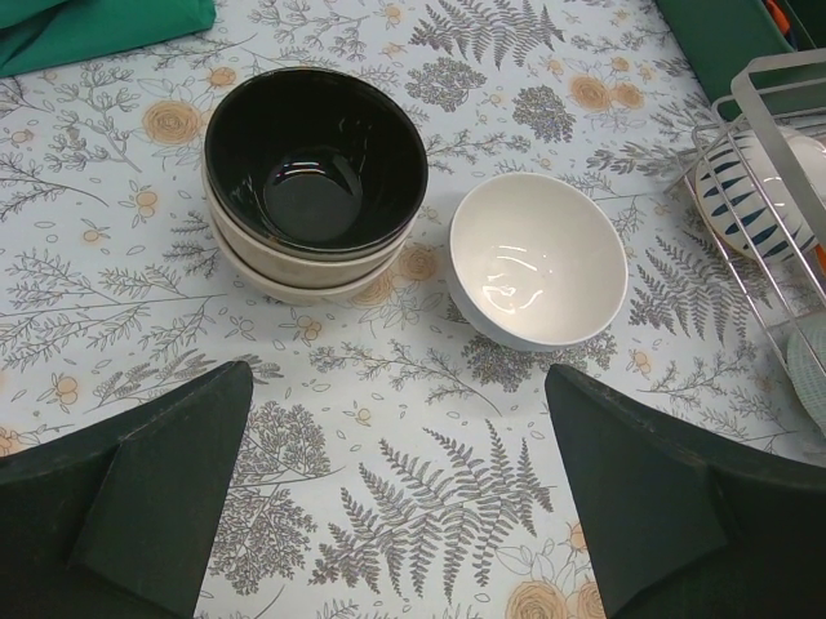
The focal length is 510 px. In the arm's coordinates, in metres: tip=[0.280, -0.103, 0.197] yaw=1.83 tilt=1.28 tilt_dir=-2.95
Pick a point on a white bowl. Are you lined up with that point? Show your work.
White bowl: at (537, 280)
Spot straight below the gripper: (334, 451)
Error right in the picture ≈ 0.131 m
Error up in the picture ≈ 0.115 m
Picture right, in the arm's axes = (cos(yaw), sin(yaw)) = (cos(1.83), sin(1.83)) = (-0.256, 0.967)
Picture up, in the arm's axes = (-sin(yaw), cos(yaw)) = (-0.967, -0.256)
Move = error right × picture right + error up × picture up = 0.131 × (-0.256, 0.967) + 0.115 × (-0.967, -0.256) = (-0.145, 0.097) m
New position = tip + move = (0.280, -0.103) + (-0.145, 0.097) = (0.135, -0.006) m
Length of the move = √((-0.145)² + 0.097²) = 0.174 m
Lined up (within 0.02 m)? 0.174 ≥ 0.02, so no
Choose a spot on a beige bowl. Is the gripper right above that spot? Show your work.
Beige bowl: at (302, 274)
Spot straight below the gripper: (334, 451)
Error right in the picture ≈ -0.029 m
Error up in the picture ≈ 0.075 m
Picture right, in the arm's axes = (cos(yaw), sin(yaw)) = (cos(1.83), sin(1.83)) = (-0.256, 0.967)
Picture up, in the arm's axes = (-sin(yaw), cos(yaw)) = (-0.967, -0.256)
Move = error right × picture right + error up × picture up = -0.029 × (-0.256, 0.967) + 0.075 × (-0.967, -0.256) = (-0.065, -0.047) m
New position = tip + move = (0.280, -0.103) + (-0.065, -0.047) = (0.215, -0.150) m
Length of the move = √((-0.065)² + (-0.047)²) = 0.080 m
Lined up (within 0.02 m)? 0.080 ≥ 0.02, so no
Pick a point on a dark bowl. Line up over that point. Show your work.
Dark bowl: at (316, 161)
Spot straight below the gripper: (334, 451)
Error right in the picture ≈ -0.027 m
Error up in the picture ≈ 0.156 m
Picture right, in the arm's axes = (cos(yaw), sin(yaw)) = (cos(1.83), sin(1.83)) = (-0.256, 0.967)
Picture up, in the arm's axes = (-sin(yaw), cos(yaw)) = (-0.967, -0.256)
Move = error right × picture right + error up × picture up = -0.027 × (-0.256, 0.967) + 0.156 × (-0.967, -0.256) = (-0.144, -0.066) m
New position = tip + move = (0.280, -0.103) + (-0.144, -0.066) = (0.136, -0.169) m
Length of the move = √((-0.144)² + (-0.066)²) = 0.158 m
Lined up already (within 0.02 m)? 0.158 ≥ 0.02, so no
